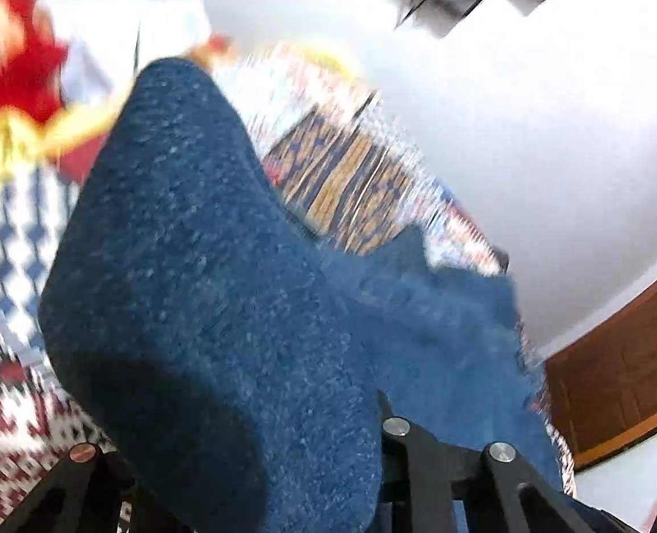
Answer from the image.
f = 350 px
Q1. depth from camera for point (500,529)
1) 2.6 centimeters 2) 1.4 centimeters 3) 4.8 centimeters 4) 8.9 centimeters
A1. 3)

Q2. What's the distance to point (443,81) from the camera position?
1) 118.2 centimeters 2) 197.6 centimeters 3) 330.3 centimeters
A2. 1)

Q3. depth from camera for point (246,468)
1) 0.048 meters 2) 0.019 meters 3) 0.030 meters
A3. 1)

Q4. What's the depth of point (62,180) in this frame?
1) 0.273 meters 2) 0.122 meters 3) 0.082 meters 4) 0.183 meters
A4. 4)

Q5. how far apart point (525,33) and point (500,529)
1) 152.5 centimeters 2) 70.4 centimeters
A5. 1)

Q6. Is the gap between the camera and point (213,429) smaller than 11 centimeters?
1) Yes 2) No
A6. 1)

